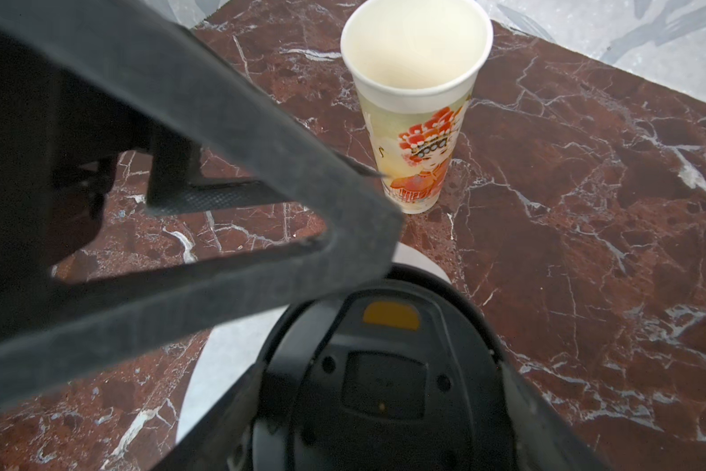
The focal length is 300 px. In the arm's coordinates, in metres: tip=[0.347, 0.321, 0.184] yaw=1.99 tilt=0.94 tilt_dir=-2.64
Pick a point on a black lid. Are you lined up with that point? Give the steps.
Black lid: pixel (377, 376)
Where the gripper would land if it went straight down: (380, 377)
Error right in the picture ≈ 0.000 m
Error up in the picture ≈ 0.000 m
Picture right, in the arm's axes = (cos(yaw), sin(yaw)) = (cos(1.99), sin(1.99)) = (-0.407, 0.913)
Picture up, in the arm's axes = (-sin(yaw), cos(yaw)) = (-0.913, -0.407)
Move = error right × picture right + error up × picture up = 0.000 × (-0.407, 0.913) + 0.000 × (-0.913, -0.407) = (0.000, 0.000) m
Goal = tip + move = (0.347, 0.321) + (0.000, 0.000) = (0.347, 0.321) m
Distance to move = √(0.000² + 0.000²) = 0.000 m
Lined up (within 0.02 m)? 0.000 < 0.02, so yes
